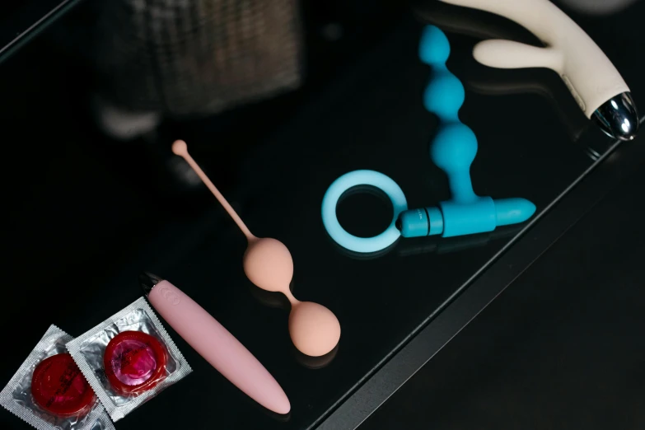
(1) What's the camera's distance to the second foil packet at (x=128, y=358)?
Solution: ~0.584 meters.
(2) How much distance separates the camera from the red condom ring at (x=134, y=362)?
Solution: ~0.583 meters.
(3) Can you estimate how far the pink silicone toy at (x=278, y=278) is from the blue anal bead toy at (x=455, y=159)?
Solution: ~0.147 meters.
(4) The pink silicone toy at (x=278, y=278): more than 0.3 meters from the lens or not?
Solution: Yes.
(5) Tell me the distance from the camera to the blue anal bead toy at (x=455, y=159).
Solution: ~0.640 meters.
